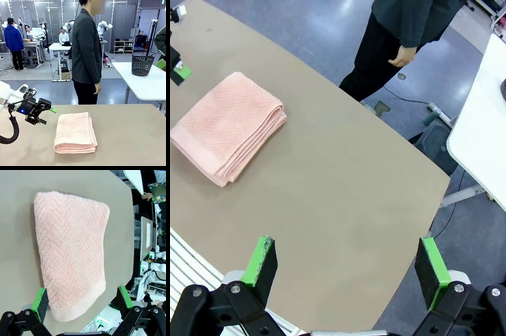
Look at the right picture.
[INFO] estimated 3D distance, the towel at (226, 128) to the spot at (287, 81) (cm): 24.6
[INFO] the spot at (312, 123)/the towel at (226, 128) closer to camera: towel at (226, 128)
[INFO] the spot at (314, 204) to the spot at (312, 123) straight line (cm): 22.4
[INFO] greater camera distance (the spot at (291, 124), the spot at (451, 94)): spot at (451, 94)
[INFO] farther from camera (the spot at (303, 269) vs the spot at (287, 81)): spot at (287, 81)
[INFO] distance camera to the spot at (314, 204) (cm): 60.8
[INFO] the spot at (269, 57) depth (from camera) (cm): 71.3
